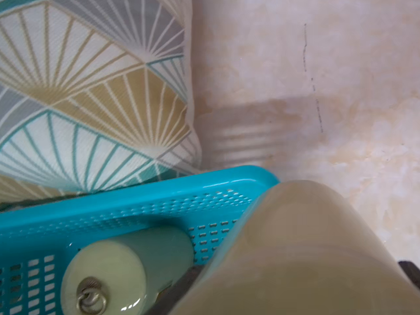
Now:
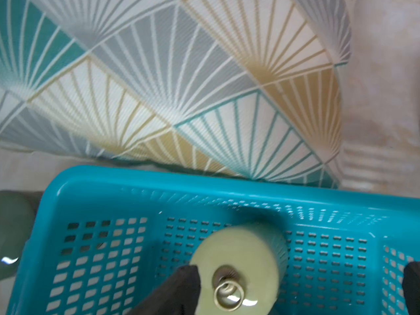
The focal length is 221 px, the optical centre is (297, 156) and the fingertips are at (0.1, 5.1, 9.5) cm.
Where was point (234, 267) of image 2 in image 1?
[95, 277]
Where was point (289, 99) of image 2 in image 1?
[89, 110]
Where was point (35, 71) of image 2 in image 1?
out of view
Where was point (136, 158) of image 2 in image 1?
out of view
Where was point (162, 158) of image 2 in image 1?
[7, 198]
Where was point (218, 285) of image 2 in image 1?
[79, 297]
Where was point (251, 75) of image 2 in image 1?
[35, 98]
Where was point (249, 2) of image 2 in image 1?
[16, 30]
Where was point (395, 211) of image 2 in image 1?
[228, 183]
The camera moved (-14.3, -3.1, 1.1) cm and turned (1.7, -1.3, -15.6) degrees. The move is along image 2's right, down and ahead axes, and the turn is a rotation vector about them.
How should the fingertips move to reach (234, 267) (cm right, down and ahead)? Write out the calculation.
Same point in image 1: (95, 277)
Lens distortion: small
With the camera's turn undone = (95, 277) rotated by (-1.7, 1.3, 15.6) degrees = (76, 225)
Parallax in x = 76 − 234 = -158 px
Pixels from centre = 76 − 297 = -221 px
Depth = (focal length × move right − pixels from centre × move ahead) / parallax = (221 × (-14.3) − (-221) × 1.1) / (-158) = (-3160.3 − (-243.1)) / (-158) = -2917.2 / (-158) = 18.5 cm
Right of the camera ≈ -5.3 cm
Down from the camera ≈ 8.7 cm
From the fingertips = (right, down, depth) − fingertips = (-5.3, 8.7, 18.5) − (0.1, 5.1, 9.5) = (-5.4, 3.6, 9.0) cm
Between the fingers? no
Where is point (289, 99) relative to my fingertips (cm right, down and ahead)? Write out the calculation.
Same point in image 1: (89, 110)
Lens distortion: small
With the camera's turn undone = (89, 110) rotated by (-1.7, 1.3, 15.6) degrees = (118, 66)
Parallax in x = 118 − 289 = -171 px
Pixels from centre = 118 − 297 = -179 px
Depth = (focal length × move right − pixels from centre × move ahead) / parallax = (221 × (-14.3) − (-179) × 1.1) / (-171) = (-3160.3 − (-196.9)) / (-171) = -2963.4 / (-171) = 17.3 cm
Right of the camera ≈ -0.7 cm
Down from the camera ≈ -4.2 cm
From the fingertips = (right, down, depth) − fingertips = (-0.7, -4.2, 17.3) − (0.1, 5.1, 9.5) = (-0.8, -9.3, 7.8) cm
Between the fingers? no
